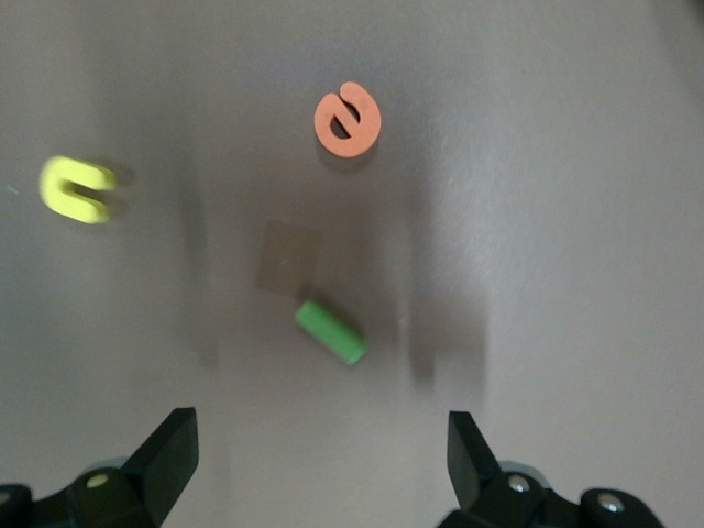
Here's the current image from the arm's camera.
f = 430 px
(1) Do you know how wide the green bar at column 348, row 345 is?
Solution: Best guess: 1.1 cm.
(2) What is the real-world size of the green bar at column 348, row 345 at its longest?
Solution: 3.2 cm end to end.
